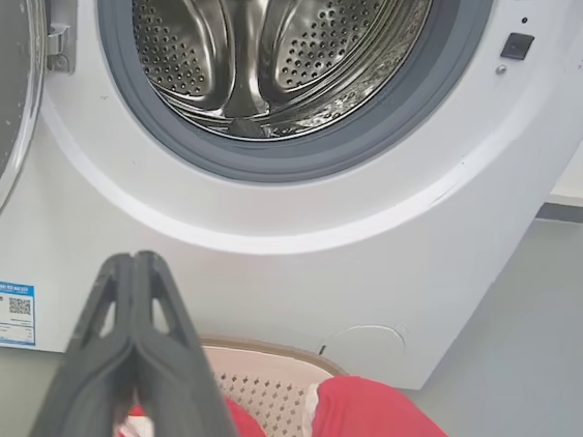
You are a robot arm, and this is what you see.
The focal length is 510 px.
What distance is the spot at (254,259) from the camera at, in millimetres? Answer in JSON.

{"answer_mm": 581}

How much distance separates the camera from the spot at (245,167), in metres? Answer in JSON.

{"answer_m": 0.540}

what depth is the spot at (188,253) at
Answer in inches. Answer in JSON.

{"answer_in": 22.1}

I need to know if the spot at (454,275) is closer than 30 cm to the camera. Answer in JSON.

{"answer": false}

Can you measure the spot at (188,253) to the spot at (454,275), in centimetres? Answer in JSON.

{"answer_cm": 30.7}

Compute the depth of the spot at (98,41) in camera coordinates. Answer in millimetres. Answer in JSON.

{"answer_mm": 443}

